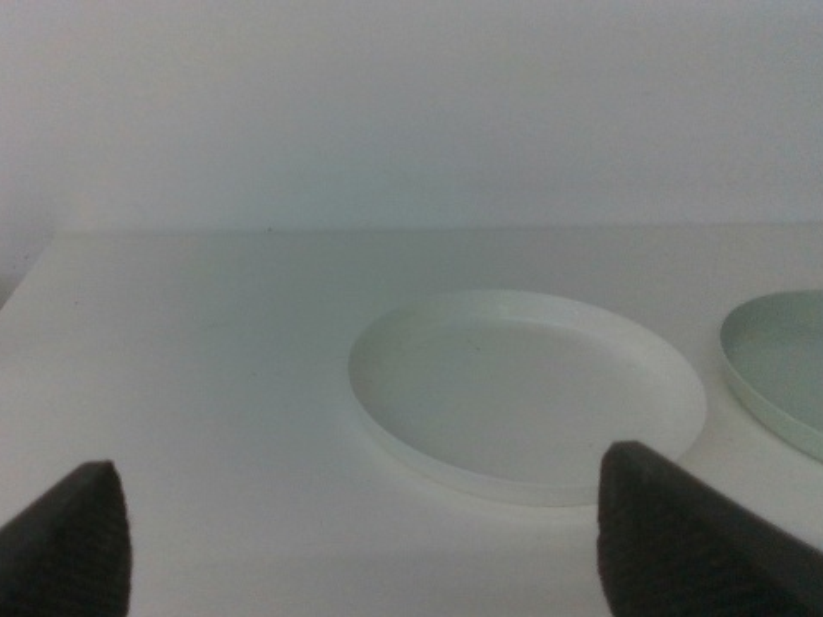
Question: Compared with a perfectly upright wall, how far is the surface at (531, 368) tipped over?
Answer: 90 deg

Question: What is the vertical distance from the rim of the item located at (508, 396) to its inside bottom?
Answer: 15 mm

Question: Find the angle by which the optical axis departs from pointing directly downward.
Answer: 63 deg

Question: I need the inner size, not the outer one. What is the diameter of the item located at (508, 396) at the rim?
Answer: 173 mm

